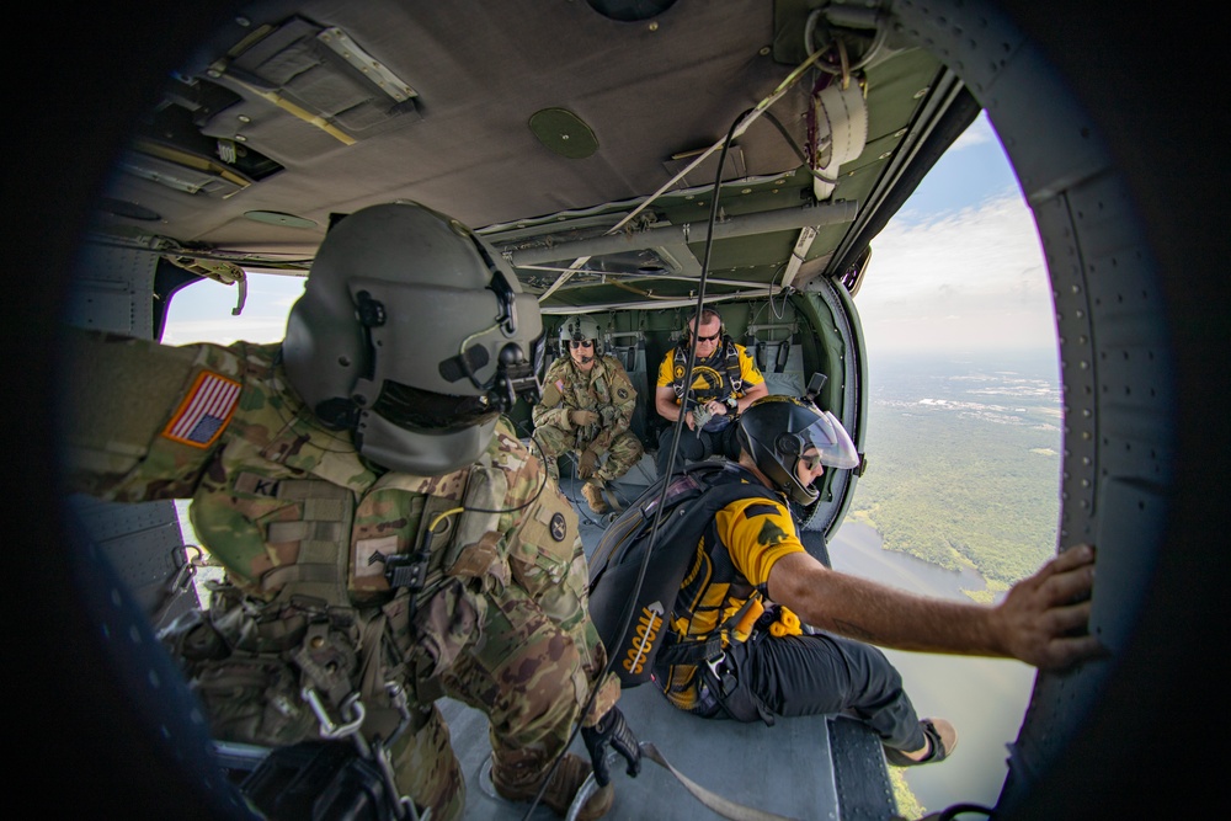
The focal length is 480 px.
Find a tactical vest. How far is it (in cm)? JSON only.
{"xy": [335, 581], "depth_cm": 65.6}
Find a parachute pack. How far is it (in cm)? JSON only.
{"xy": [661, 565], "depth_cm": 97.2}
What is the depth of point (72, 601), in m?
0.381
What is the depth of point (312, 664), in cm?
60.5
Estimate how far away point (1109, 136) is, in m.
0.420
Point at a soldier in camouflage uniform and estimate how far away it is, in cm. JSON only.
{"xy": [586, 412], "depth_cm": 254.9}
